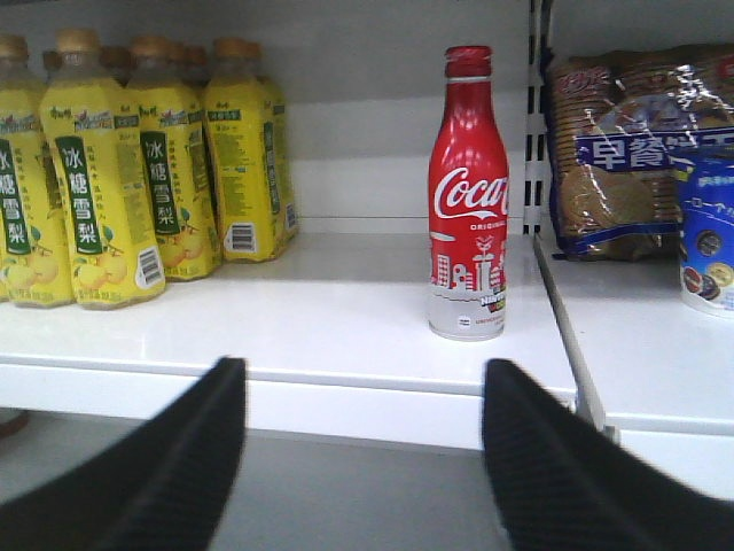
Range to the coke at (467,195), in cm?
35.0 cm, roughly.
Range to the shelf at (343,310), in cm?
42.3 cm, roughly.
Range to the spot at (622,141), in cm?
50.2 cm, roughly.
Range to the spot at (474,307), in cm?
36.9 cm, roughly.
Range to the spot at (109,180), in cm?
42.9 cm, roughly.
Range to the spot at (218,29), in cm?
63.2 cm, roughly.
